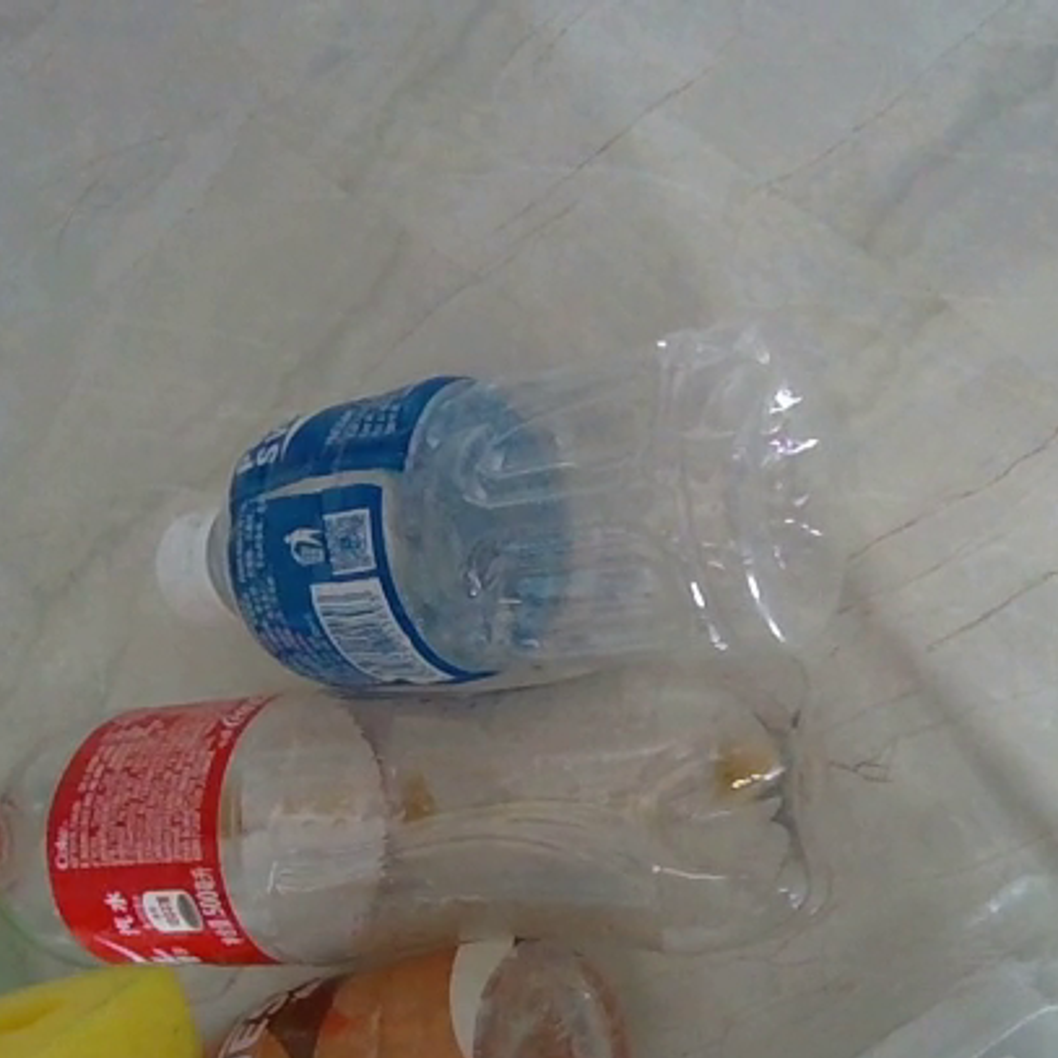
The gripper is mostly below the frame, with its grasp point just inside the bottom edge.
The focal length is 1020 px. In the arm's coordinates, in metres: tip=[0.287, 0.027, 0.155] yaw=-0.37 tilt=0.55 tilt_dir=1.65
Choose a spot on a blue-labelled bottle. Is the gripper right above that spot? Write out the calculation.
Blue-labelled bottle: at (448, 531)
Spot straight below the gripper: (859, 796)
Offset right in the picture ≈ -0.068 m
Offset up in the picture ≈ 0.056 m
Picture right, in the arm's axes = (cos(yaw), sin(yaw)) = (cos(-0.37), sin(-0.37)) = (0.932, -0.362)
Picture up, in the arm's axes = (-sin(yaw), cos(yaw)) = (0.362, 0.932)
Move = offset right × picture right + offset up × picture up = -0.068 × (0.932, -0.362) + 0.056 × (0.362, 0.932) = (-0.043, 0.077) m
Target = tip + move = (0.287, 0.027) + (-0.043, 0.077) = (0.244, 0.104) m
Distance to move = √((-0.043)² + 0.077²) = 0.088 m
Lined up (within 0.02 m)? 0.088 ≥ 0.02, so no
